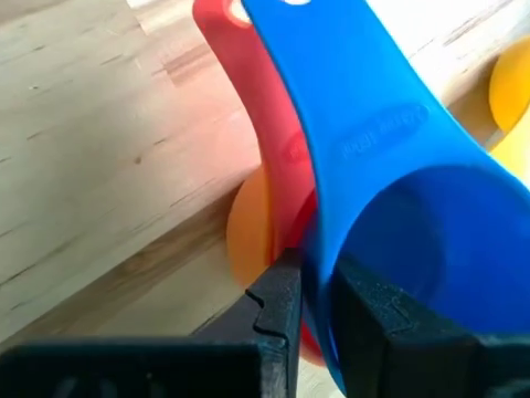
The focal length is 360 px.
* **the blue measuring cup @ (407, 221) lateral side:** right
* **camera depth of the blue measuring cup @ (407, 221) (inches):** 5
